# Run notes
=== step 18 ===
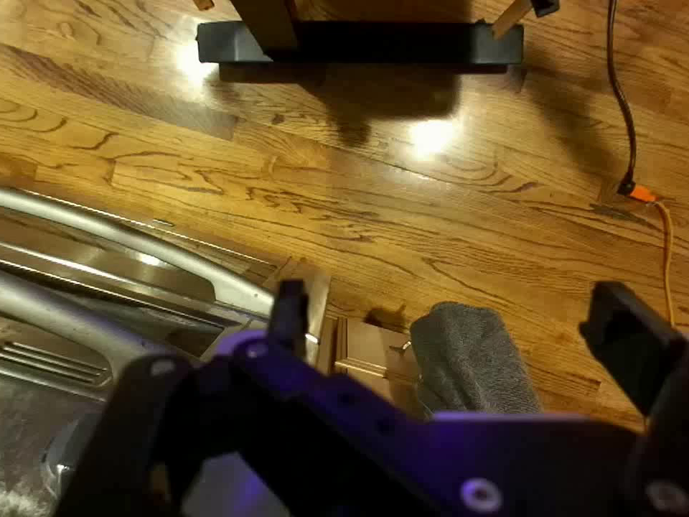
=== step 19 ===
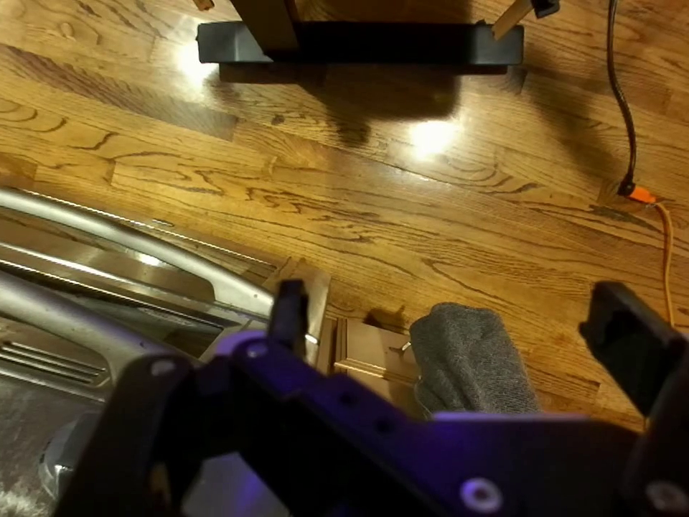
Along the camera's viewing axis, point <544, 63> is 117 centimetres out.
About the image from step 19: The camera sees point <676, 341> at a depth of 12 centimetres.
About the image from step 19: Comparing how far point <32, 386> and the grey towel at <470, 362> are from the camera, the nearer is point <32, 386>.
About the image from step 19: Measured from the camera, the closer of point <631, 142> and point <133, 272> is point <133, 272>.
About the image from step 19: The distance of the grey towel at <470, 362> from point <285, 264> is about 59 centimetres.
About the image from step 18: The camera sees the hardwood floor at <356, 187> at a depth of 121 centimetres.
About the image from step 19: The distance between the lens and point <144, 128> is 119 centimetres.
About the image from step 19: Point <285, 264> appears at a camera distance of 115 centimetres.
